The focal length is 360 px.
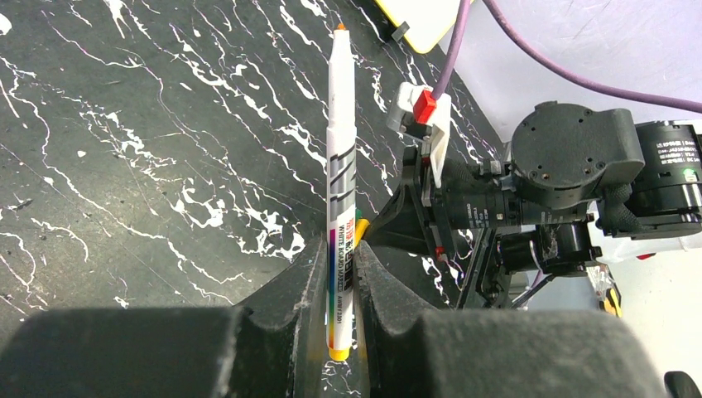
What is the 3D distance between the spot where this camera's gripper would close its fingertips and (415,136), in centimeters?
15.7

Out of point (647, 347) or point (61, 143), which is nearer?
point (61, 143)

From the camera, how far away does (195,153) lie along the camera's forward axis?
0.300 m

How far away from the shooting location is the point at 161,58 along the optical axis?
301 millimetres

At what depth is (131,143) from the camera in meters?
0.270

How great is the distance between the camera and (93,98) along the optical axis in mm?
260

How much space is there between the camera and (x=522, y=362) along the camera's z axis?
31 millimetres

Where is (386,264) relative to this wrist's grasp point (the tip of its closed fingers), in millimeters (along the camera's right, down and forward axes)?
(50, 53, 267)

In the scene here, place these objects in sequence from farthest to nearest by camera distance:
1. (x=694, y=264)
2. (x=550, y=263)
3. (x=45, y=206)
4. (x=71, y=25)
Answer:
(x=694, y=264) → (x=550, y=263) → (x=71, y=25) → (x=45, y=206)

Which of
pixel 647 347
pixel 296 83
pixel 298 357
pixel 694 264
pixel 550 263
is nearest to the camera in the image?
pixel 298 357

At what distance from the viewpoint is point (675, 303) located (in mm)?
2193

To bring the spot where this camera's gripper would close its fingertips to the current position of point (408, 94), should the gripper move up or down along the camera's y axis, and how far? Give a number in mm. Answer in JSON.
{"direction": "up", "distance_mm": 102}

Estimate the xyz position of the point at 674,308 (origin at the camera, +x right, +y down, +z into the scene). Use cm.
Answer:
(203.4, 65.1, 218.3)

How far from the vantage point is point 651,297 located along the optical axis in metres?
2.302

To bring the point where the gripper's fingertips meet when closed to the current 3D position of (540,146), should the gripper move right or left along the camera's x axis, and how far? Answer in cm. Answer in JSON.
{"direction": "right", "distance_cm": 12.5}

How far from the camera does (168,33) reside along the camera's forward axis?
31.1 centimetres

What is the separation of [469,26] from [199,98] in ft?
1.732

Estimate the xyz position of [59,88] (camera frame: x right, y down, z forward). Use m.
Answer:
(-0.200, -0.080, 0.247)

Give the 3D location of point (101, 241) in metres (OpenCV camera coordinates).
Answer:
(-0.166, 0.027, 0.242)

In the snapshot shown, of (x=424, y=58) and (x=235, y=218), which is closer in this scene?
(x=235, y=218)

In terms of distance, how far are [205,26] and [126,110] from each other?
0.399 feet

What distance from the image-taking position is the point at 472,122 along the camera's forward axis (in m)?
0.653

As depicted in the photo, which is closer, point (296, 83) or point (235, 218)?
point (235, 218)

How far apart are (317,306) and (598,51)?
27.57 inches

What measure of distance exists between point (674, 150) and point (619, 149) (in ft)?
0.254

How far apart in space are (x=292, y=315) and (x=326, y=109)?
1.206 feet

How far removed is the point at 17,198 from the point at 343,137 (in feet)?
0.748
